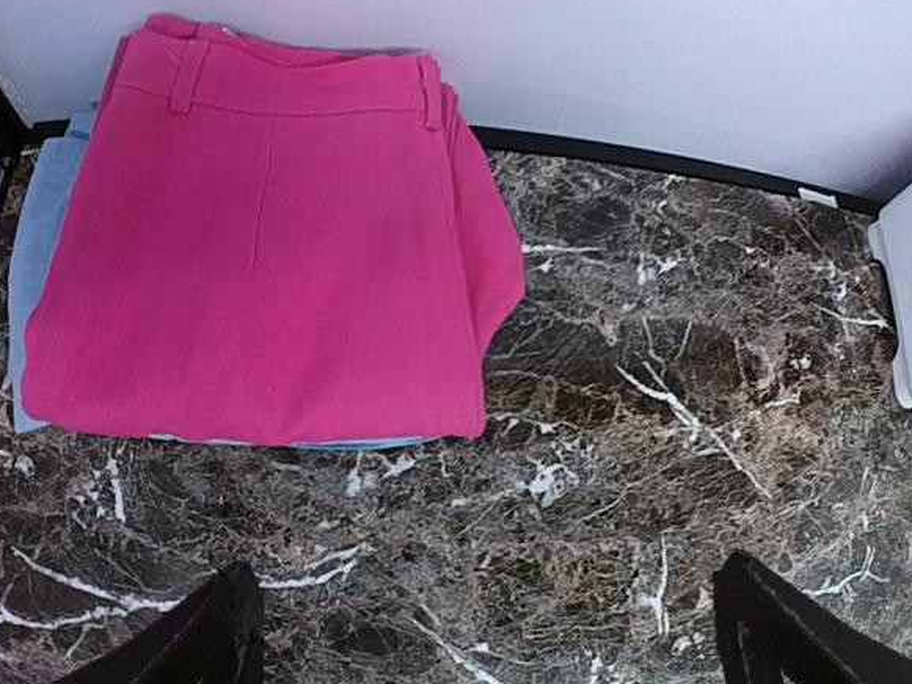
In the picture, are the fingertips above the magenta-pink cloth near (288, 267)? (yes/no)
no
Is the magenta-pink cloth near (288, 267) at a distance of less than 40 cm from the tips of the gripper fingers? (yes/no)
yes
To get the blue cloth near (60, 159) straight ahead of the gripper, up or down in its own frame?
up
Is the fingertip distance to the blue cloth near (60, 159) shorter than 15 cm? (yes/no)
no
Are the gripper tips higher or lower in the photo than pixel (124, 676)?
higher
